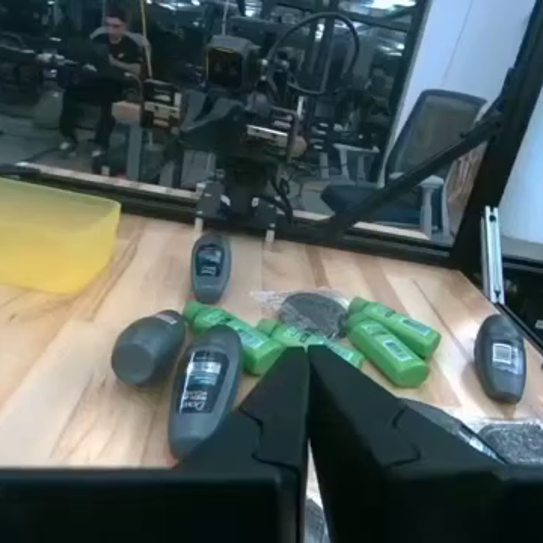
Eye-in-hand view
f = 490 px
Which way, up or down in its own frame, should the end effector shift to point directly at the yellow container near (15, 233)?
To aim directly at the yellow container near (15, 233), the end effector must shift, in its own frame, down.
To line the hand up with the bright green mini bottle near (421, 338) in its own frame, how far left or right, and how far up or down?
Shift 14.3 centimetres to the right and 16.8 centimetres down.
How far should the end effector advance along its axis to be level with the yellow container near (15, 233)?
33.5 centimetres forward.
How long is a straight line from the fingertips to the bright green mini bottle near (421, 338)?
40.4 centimetres from the fingertips.
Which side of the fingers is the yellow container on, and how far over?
About 24.0 centimetres to the left, I think.
